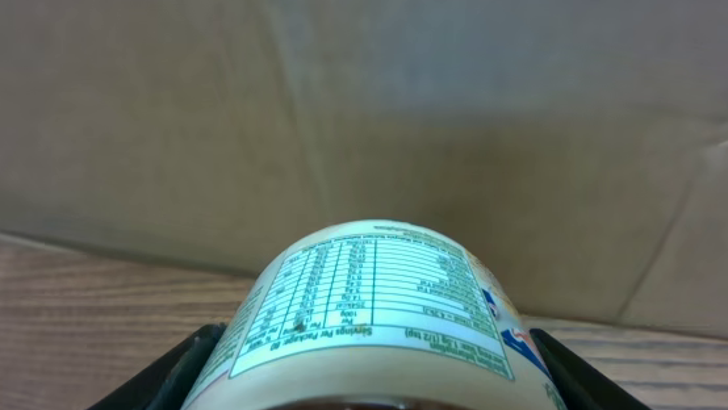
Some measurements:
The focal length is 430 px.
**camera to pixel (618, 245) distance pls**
17.4cm

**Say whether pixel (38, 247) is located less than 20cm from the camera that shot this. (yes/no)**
no

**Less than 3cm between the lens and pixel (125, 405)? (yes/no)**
no

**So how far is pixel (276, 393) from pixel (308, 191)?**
13.9cm

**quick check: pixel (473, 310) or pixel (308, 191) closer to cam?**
pixel (473, 310)

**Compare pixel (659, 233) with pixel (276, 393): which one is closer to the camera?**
pixel (276, 393)

